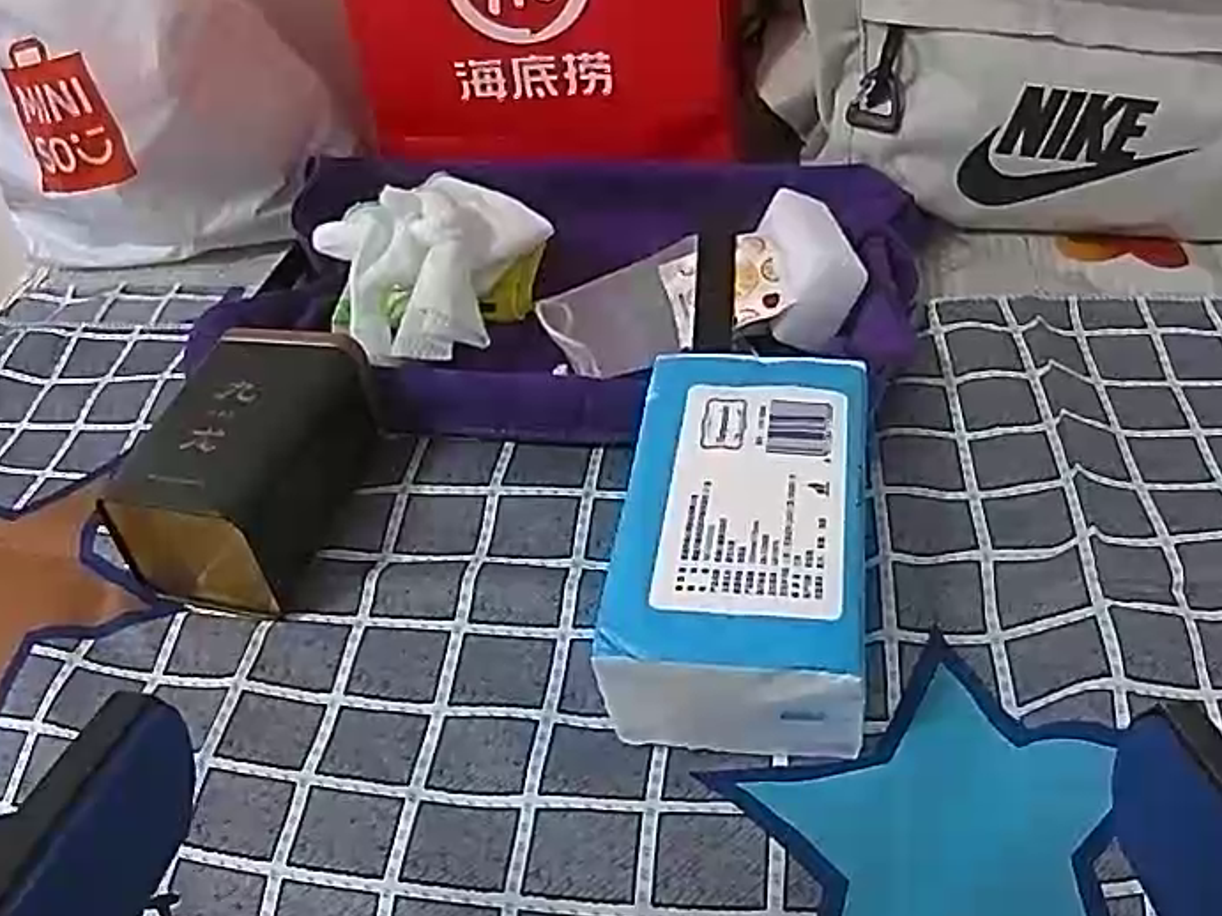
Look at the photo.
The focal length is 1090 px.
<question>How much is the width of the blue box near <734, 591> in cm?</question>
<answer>8.8 centimeters.</answer>
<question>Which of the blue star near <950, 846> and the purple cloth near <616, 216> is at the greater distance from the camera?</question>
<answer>The purple cloth.</answer>
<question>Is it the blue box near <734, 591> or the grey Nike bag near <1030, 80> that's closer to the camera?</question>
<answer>The blue box.</answer>
